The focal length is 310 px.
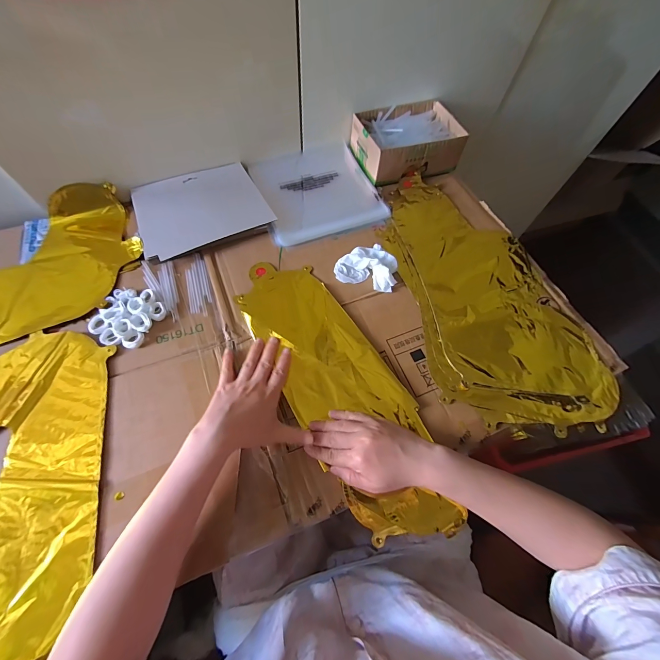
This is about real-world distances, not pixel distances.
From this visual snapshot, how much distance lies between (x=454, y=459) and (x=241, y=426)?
0.794ft

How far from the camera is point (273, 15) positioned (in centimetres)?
53.2

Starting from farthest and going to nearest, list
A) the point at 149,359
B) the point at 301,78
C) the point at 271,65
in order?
1. the point at 271,65
2. the point at 301,78
3. the point at 149,359

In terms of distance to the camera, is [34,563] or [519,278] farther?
[519,278]

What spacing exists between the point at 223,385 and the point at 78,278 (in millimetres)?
302

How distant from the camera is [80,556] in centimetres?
31.9

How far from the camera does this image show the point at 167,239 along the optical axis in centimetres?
49.8

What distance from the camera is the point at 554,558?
32.1cm

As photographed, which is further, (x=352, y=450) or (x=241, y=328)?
(x=241, y=328)

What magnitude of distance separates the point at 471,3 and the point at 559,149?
27.94 inches

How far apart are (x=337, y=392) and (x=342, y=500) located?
12.7 cm

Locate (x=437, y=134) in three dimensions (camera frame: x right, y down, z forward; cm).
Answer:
(20.5, -37.2, 59.0)

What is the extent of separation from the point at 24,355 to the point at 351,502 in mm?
458

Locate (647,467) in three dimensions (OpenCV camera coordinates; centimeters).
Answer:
(137.5, 59.5, 134.2)

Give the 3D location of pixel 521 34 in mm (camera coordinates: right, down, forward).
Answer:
(360, -555, 582)

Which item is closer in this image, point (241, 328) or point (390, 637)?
point (390, 637)

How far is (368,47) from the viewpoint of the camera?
0.538m

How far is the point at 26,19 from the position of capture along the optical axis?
41.7 centimetres

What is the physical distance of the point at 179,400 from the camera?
395 mm

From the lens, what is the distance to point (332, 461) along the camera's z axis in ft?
1.206

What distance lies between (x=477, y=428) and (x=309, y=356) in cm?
24.3

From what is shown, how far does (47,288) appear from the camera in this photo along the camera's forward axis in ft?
1.517

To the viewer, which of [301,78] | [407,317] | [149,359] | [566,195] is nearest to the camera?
[149,359]
